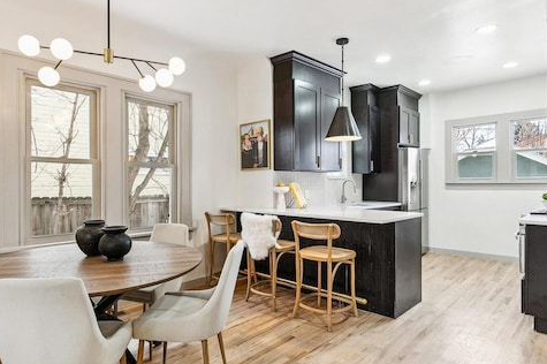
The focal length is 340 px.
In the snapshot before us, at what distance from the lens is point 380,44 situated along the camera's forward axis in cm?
394

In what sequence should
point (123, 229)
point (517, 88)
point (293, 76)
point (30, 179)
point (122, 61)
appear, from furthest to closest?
point (517, 88) → point (293, 76) → point (122, 61) → point (30, 179) → point (123, 229)

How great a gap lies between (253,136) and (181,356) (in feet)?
9.07

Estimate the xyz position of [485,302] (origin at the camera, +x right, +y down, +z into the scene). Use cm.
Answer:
(216, 124, 372)

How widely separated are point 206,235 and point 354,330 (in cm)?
209

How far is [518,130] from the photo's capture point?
219 inches

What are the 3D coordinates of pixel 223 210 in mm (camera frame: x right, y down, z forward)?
(-649, 363, 4386)

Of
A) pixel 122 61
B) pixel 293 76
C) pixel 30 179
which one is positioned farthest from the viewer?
pixel 293 76

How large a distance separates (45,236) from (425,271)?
15.5ft

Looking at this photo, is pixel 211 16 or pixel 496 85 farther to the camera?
pixel 496 85

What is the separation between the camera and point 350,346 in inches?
106

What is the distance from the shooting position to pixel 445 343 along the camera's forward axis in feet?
9.05

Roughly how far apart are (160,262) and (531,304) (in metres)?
3.05

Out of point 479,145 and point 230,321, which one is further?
point 479,145

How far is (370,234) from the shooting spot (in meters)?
3.39

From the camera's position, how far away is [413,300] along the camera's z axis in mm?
3545

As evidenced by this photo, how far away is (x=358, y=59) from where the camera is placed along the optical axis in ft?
14.5

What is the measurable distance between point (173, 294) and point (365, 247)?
1.93 m

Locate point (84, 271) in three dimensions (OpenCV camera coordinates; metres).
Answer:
(-1.05, 0.50, 1.84)

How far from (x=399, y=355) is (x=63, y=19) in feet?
13.0

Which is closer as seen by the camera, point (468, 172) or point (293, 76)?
point (293, 76)

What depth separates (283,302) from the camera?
12.0 feet

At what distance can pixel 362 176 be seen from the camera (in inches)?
245
